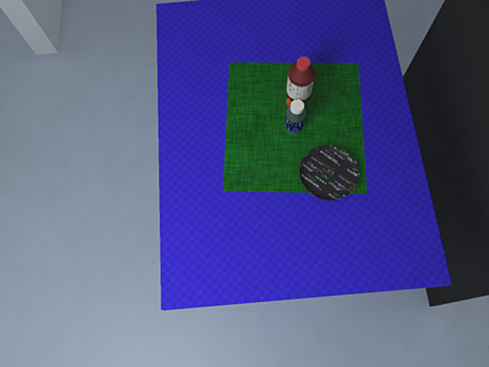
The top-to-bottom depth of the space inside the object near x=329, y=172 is 0.9 centimetres.
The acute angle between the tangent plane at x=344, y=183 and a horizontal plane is 0 degrees.
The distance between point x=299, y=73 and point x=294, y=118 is 10.3 centimetres.
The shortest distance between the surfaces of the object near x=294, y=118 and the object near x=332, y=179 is 5.6 centimetres.
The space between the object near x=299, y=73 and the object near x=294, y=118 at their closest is 4.4 centimetres.
